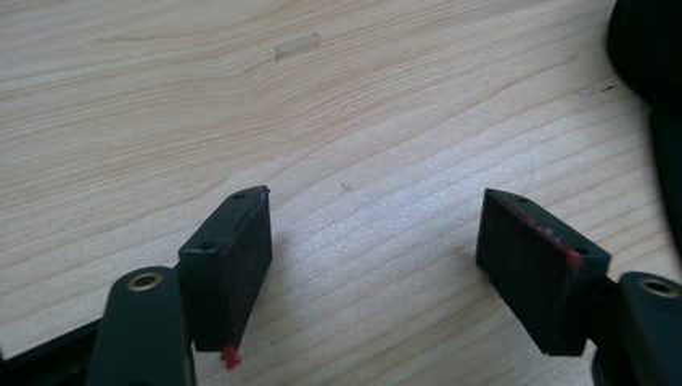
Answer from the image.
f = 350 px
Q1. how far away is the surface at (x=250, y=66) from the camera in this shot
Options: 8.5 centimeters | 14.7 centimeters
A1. 14.7 centimeters

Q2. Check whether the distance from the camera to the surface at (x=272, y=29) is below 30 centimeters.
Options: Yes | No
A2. Yes

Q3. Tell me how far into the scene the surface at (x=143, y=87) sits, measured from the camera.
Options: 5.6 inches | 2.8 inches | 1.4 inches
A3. 5.6 inches

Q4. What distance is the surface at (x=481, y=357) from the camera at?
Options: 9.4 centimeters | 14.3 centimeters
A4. 9.4 centimeters

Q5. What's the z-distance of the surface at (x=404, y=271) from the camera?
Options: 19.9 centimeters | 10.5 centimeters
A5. 10.5 centimeters

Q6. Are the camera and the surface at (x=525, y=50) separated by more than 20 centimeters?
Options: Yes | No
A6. No

